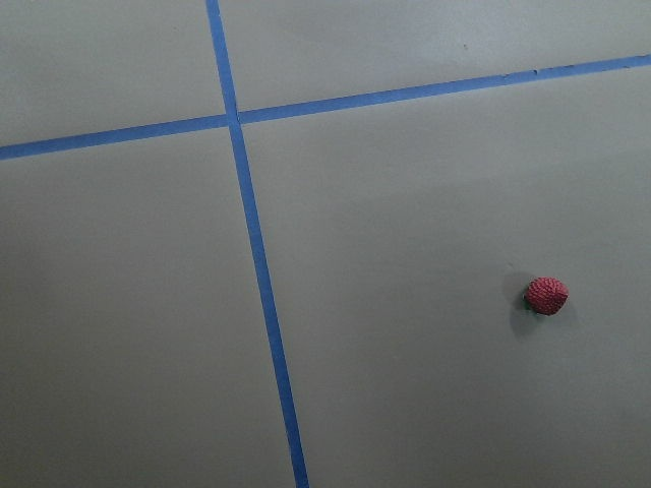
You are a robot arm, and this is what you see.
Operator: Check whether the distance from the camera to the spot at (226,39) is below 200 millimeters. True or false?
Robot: False.
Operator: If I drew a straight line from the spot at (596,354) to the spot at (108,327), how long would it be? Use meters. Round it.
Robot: ~0.40 meters.
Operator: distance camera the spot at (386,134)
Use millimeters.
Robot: ~391 millimeters.
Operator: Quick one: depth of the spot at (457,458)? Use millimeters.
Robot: ~385 millimeters.
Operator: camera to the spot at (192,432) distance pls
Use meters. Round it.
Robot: ~0.36 meters.
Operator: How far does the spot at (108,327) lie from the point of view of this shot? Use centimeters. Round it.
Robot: ~36 centimeters.
